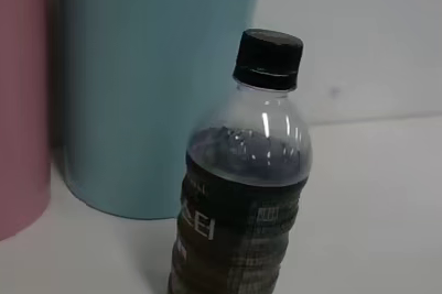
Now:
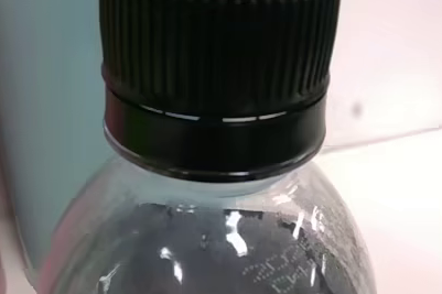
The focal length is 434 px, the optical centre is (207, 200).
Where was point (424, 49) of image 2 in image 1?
[393, 46]
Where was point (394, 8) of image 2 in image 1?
[368, 9]
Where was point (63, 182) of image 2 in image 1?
[113, 101]
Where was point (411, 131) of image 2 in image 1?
[380, 117]
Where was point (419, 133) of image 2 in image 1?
[387, 120]
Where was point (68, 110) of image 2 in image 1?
[125, 47]
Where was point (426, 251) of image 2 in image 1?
[378, 199]
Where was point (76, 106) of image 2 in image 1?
[131, 44]
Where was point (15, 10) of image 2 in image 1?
out of view
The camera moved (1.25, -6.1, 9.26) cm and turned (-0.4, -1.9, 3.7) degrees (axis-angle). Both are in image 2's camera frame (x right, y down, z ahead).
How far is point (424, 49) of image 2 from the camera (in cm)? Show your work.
Same point in image 1: (393, 46)
Lens distortion: small
Without the rotation = (393, 46) rotated by (0.4, 1.9, -3.7) degrees = (400, 28)
Parallax in x = 400 - 424 = -24 px
Pixels from centre = 400 - 207 = 193 px
Depth = (focal length · move right - pixels from centre · move ahead) / parallax = (434 · 1.25 - 193 · 9.26) / (-24) = (542.5 - 1787.18) / (-24) = -1244.68 / (-24) = 51.9 cm
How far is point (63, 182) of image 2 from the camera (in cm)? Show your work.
Same point in image 1: (113, 101)
Lens distortion: small
Without the rotation = (113, 101) rotated by (0.4, 1.9, -3.7) degrees = (122, 104)
Parallax in y = 104 - 182 = -78 px
Pixels from centre = 104 - 200 = -96 px
Depth = (focal length · move down - pixels from centre · move ahead) / parallax = (434 · (-6.1) - (-96) · 9.26) / (-78) = (-2647.4 - (-888.96)) / (-78) = -1758.44 / (-78) = 22.5 cm
